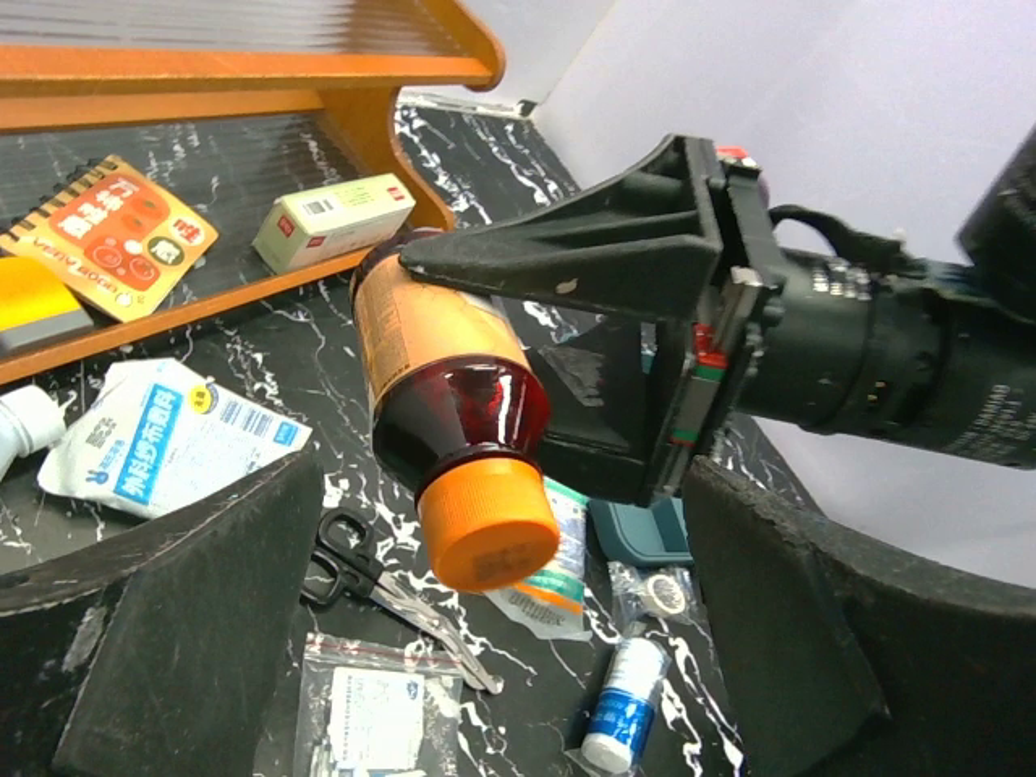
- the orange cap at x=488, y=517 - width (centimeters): 2.5
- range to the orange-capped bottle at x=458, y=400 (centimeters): 13.6
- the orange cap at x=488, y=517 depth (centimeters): 12.0
